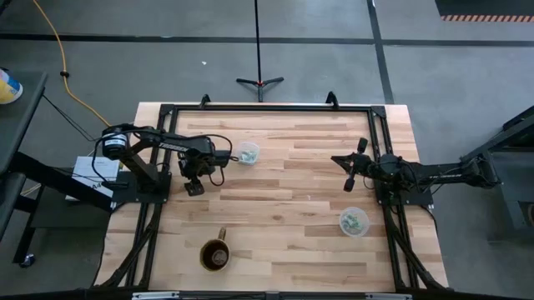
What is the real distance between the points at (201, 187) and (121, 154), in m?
0.33
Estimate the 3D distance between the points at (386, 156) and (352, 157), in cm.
12.5
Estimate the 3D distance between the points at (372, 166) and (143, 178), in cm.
76.3
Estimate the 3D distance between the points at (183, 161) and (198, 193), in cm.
14.0
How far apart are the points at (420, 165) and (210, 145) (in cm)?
67.5
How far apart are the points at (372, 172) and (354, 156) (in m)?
0.08
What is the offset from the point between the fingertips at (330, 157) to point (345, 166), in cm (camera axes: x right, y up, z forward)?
3.9, -2.7, -4.0
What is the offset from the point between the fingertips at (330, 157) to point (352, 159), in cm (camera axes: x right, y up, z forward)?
6.6, -0.5, -3.6
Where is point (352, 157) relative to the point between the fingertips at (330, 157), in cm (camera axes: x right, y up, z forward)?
6.5, 0.4, -3.9
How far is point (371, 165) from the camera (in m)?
0.88
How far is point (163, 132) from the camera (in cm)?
74.2
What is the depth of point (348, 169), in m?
0.91
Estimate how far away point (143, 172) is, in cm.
86.3
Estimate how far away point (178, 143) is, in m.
0.76
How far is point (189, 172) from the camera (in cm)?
93.7
